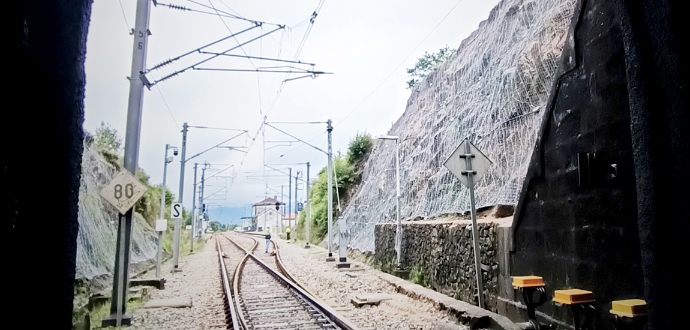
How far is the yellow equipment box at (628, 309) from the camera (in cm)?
402.7
